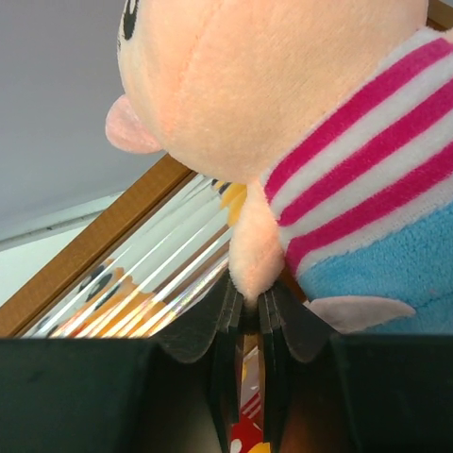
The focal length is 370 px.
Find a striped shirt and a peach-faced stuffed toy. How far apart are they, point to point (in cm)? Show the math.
Striped shirt: pixel (444, 115), depth ≈ 8.7 cm
Peach-faced stuffed toy: pixel (389, 142), depth ≈ 9.2 cm
Gap in the image plane ≈ 1.2 cm
Depth gap = 9.2 - 8.7 = 0.5 cm
Distance = √(gap in the image plane² + depth gap²) = √(1.2² + 0.5²) = 1.3 cm
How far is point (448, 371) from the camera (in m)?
0.031
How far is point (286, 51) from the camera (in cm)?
9.3
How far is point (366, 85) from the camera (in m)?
0.096
